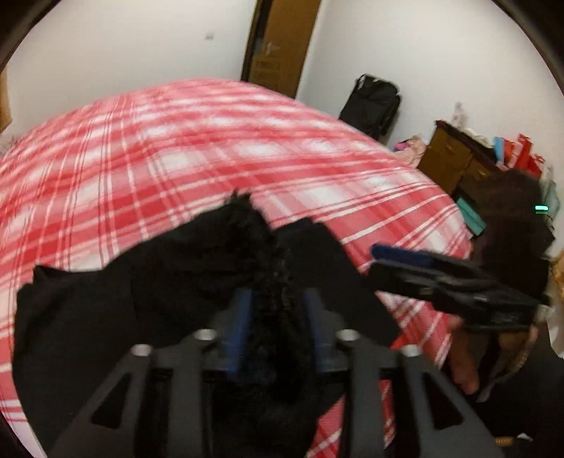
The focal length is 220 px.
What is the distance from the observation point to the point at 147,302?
5.60 inches

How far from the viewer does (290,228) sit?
0.224 meters

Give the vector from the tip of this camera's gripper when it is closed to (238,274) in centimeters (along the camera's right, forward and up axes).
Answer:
(-2.5, 1.3, 1.1)

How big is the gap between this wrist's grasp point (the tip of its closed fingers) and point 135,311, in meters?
0.113

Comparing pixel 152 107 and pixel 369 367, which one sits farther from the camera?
pixel 152 107

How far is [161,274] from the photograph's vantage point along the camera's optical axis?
15.1 centimetres

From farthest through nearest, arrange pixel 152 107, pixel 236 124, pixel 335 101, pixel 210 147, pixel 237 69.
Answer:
pixel 335 101 > pixel 237 69 > pixel 152 107 > pixel 236 124 > pixel 210 147

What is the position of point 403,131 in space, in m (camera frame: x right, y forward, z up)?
(1.220, 1.593, 1.036)

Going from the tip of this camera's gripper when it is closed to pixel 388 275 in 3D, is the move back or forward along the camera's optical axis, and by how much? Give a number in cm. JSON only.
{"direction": "back", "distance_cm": 2.1}

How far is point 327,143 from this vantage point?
1.650 feet

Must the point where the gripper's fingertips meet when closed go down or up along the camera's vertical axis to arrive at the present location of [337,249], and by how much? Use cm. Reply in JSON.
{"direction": "up", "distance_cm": 2.5}

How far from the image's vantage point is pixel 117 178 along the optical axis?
27.6 centimetres

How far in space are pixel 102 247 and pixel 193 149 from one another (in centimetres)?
24.6

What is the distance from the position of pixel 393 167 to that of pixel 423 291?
522 mm

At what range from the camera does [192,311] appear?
13.9 cm

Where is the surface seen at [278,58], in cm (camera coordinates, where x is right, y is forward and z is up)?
(3.0, 167.8, 191.6)

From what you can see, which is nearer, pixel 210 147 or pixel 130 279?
pixel 130 279

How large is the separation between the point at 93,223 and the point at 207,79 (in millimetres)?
1353

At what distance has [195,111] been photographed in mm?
526

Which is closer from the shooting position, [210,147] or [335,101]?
[210,147]

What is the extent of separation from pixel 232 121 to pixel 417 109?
186.9 cm

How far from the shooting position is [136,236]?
210 mm

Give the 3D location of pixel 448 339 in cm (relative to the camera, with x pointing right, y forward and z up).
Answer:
(25.1, 21.1, -14.4)

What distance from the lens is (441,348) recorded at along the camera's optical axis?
0.658ft

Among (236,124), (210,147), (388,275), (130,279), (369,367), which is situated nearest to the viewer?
(369,367)

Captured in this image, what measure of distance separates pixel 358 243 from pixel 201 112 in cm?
56.0

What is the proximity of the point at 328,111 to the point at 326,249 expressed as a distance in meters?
2.612
